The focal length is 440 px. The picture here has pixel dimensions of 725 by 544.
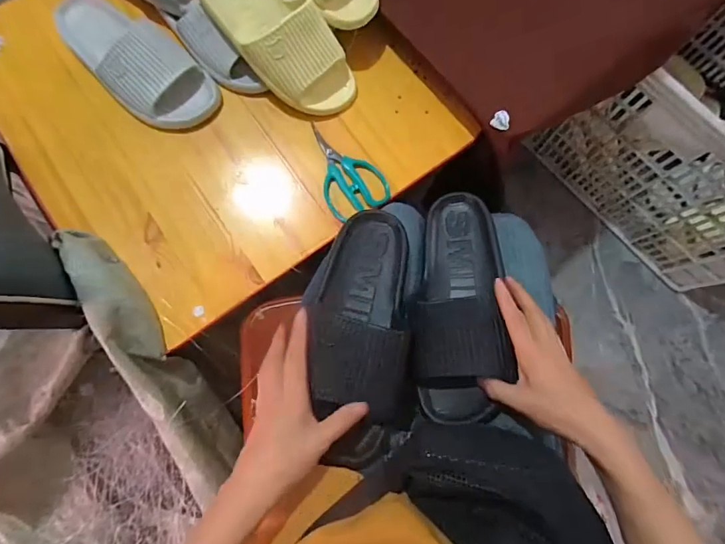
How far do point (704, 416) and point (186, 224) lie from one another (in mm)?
1191

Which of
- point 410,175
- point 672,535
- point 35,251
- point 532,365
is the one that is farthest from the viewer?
point 410,175

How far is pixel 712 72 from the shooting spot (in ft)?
3.640

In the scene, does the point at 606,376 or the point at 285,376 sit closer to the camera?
the point at 285,376

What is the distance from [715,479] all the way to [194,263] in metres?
1.203

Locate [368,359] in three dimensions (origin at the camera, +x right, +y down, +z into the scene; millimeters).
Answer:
(6, 94, 478)

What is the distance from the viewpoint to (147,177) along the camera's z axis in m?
0.598

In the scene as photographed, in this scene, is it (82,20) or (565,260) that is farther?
(565,260)

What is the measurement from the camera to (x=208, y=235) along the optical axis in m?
0.586

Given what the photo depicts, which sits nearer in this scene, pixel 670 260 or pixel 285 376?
pixel 285 376

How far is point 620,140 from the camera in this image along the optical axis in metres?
0.922

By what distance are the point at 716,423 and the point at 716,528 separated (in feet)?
0.717

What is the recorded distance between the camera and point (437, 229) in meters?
0.554

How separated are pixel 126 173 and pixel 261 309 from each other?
271mm

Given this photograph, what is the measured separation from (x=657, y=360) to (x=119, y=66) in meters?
1.249

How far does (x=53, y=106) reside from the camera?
60.4 cm

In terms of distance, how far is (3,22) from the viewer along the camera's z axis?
25.00 inches

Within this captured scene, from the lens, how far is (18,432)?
59.5cm

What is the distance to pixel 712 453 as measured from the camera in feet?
3.380

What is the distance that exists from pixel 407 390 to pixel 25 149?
613 mm

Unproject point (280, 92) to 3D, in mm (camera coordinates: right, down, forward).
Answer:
(-112, -245, 580)

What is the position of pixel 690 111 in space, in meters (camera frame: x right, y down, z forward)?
(0.563, -0.277, 0.745)

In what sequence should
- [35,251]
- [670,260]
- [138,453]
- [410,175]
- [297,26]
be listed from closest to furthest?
1. [35,251]
2. [297,26]
3. [410,175]
4. [138,453]
5. [670,260]
